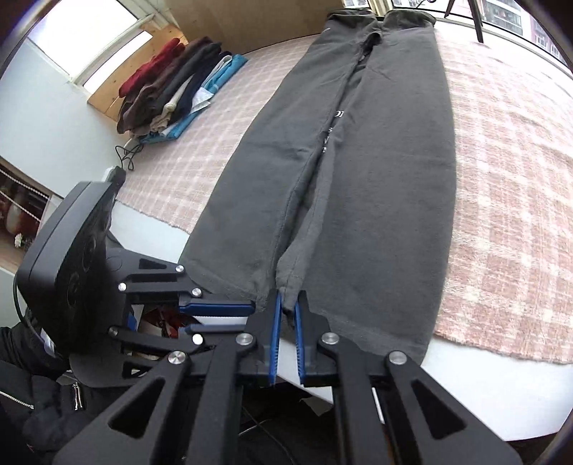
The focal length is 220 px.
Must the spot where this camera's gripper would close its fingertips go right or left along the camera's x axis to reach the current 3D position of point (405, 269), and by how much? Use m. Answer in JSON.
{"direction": "right", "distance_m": 0.078}

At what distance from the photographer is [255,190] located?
0.697ft

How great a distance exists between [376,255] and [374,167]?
0.077 meters

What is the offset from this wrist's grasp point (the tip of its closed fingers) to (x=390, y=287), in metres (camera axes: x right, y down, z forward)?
(0.068, -0.004, 0.005)

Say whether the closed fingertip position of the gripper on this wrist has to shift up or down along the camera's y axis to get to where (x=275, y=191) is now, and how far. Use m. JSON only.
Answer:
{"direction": "up", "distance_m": 0.079}

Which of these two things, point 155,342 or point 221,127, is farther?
point 221,127

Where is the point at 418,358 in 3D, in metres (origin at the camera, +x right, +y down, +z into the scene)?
(0.084, 0.077, 0.108)

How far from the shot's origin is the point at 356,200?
6.56 inches

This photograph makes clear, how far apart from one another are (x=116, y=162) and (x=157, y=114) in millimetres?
317

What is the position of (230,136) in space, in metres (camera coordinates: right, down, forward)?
(-0.085, -0.153, 0.299)

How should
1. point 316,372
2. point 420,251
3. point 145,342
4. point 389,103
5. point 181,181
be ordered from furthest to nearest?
point 181,181
point 389,103
point 420,251
point 145,342
point 316,372

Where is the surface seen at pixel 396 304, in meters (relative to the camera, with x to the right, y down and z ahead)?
(0.072, 0.044, 0.128)

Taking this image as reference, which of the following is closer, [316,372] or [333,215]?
[316,372]

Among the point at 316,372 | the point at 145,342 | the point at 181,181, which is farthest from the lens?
the point at 181,181

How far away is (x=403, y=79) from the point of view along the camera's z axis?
189 mm

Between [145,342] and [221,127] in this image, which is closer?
[145,342]

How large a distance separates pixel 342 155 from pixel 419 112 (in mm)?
99

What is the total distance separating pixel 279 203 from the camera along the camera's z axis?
194 millimetres

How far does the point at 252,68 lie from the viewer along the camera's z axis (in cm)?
39.8

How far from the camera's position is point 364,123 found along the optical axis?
18.9 centimetres

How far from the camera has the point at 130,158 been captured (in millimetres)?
526

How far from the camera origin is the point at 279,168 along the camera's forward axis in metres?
0.210

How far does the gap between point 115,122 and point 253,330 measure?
79.1cm

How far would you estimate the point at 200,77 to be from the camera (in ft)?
1.258

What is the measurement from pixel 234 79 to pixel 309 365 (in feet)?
1.798

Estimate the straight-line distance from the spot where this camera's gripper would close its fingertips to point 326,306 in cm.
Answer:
3.4

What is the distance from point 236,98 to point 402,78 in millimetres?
297
